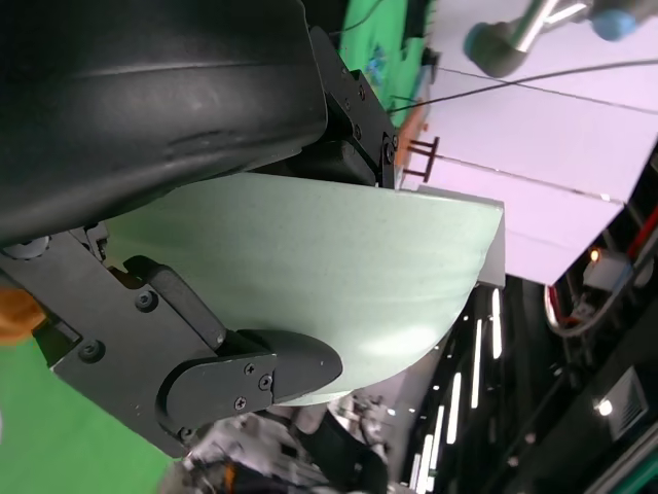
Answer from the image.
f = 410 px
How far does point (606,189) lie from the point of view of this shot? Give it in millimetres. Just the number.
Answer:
1781
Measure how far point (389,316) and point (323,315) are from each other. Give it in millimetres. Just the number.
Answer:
22
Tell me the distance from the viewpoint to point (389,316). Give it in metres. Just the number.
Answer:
0.132
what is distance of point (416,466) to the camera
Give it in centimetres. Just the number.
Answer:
540.3
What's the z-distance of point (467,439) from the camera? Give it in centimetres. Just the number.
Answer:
543.9
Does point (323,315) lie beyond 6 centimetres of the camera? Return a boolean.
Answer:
True
